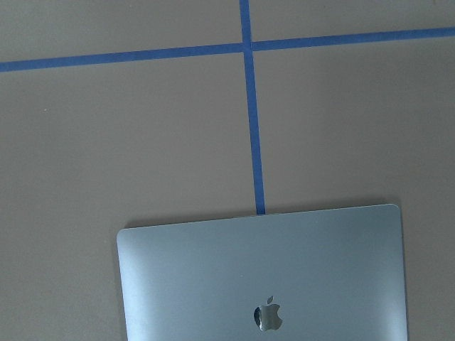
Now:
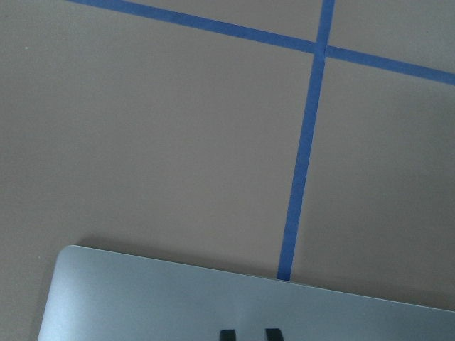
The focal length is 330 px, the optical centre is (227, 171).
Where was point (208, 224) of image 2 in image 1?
[203, 192]
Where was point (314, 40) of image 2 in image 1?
[241, 41]
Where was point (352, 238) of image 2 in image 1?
[300, 175]
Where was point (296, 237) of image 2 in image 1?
[263, 185]
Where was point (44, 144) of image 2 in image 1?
[81, 171]
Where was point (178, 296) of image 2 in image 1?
[197, 241]
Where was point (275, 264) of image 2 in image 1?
[253, 206]
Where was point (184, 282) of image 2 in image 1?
[198, 232]
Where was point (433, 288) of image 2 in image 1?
[363, 192]
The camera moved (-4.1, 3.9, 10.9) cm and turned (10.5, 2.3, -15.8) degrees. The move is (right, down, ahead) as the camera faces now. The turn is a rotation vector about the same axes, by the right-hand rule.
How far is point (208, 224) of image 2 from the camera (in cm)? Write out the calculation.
Match in image 1: (203, 192)
Lens distortion: small
Without the rotation = (203, 192) rotated by (-10.5, -2.3, 15.8) degrees = (175, 244)
Shift in x = 175 − 208 = -33 px
Pixels from centre = 175 − 227 = -52 px
Depth = (focal length × move right − pixels from centre × move ahead) ÷ shift = (330 × (-4.1) − (-52) × 10.9) ÷ (-33) = (-1353 − (-566.8)) ÷ (-33) = -786.2 ÷ (-33) = 23.8 cm
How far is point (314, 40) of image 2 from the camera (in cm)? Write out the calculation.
Match in image 1: (241, 41)
Lens distortion: small
Without the rotation = (241, 41) rotated by (-10.5, -2.3, 15.8) degrees = (252, 113)
Shift in y = 113 − 40 = 73 px
Pixels from centre = 113 − 171 = -58 px
Depth = (focal length × move down − pixels from centre × move ahead) ÷ shift = (330 × 3.9 − (-58) × 10.9) ÷ 73 = (1287 − (-632.2)) ÷ 73 = 1919.2 ÷ 73 = 26.3 cm
